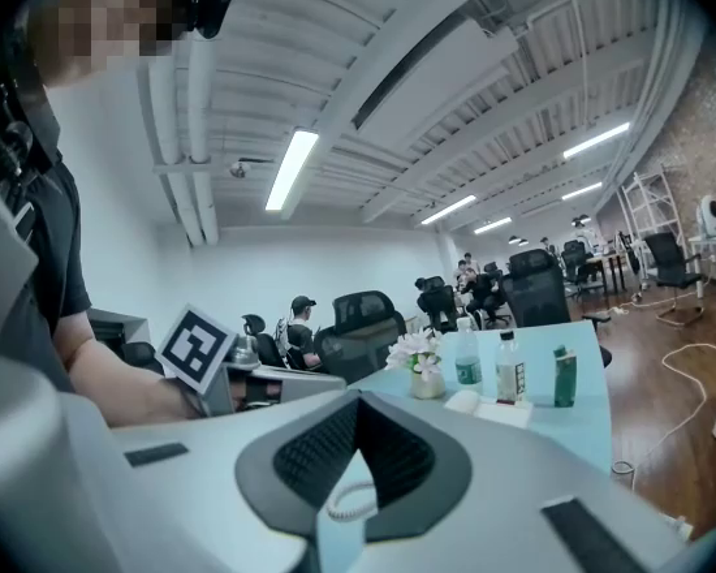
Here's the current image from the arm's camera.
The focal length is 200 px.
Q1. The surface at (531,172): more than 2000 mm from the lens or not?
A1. Yes

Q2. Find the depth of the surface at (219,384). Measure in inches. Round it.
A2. About 5 in

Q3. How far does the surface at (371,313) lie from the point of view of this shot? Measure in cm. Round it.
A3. About 96 cm

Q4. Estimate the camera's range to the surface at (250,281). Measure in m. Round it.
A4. About 2.61 m

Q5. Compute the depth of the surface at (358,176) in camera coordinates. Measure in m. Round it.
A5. About 2.79 m

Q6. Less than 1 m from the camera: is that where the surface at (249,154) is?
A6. No

